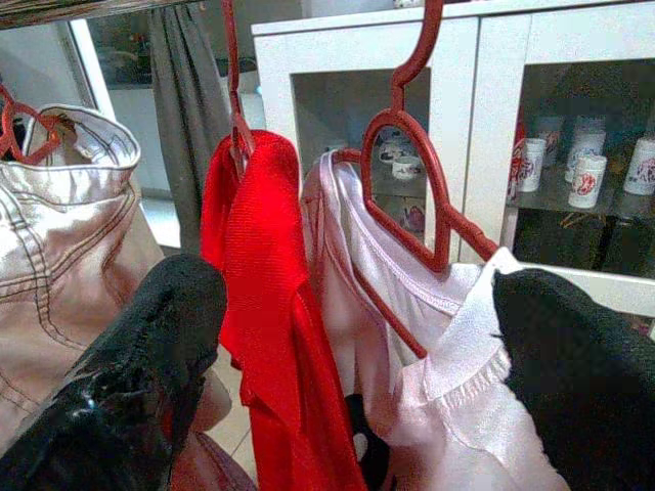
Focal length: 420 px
- the spot at (x=479, y=62) z distance from camera (m): 0.57
- the spot at (x=101, y=276) or the spot at (x=628, y=161) nearer camera: spot at (x=101, y=276)
- depth at the spot at (x=277, y=49) (m): 0.67
- the spot at (x=131, y=143) camera distance (m): 0.36
- viewer distance to the spot at (x=556, y=34) (m): 0.52
- camera range to the spot at (x=133, y=233) (m): 0.35
